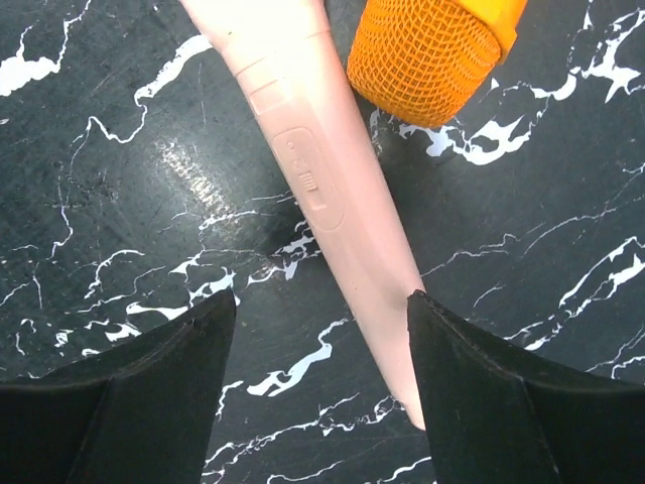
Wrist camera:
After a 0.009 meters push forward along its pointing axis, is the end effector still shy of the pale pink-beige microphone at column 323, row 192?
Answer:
yes
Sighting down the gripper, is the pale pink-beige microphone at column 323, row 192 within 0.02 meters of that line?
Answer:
no
